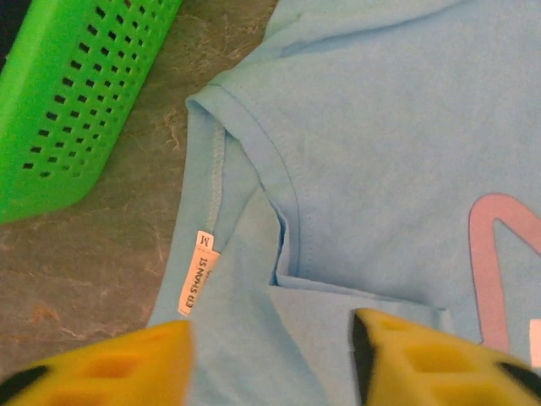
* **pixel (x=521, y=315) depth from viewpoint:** 16.1 centimetres
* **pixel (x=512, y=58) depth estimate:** 16.3 centimetres
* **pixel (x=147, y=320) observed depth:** 19.4 centimetres
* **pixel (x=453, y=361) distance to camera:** 6.8 centimetres
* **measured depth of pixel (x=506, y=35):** 16.4 centimetres
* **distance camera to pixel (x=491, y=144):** 16.4 centimetres
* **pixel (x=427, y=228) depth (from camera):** 16.9 centimetres
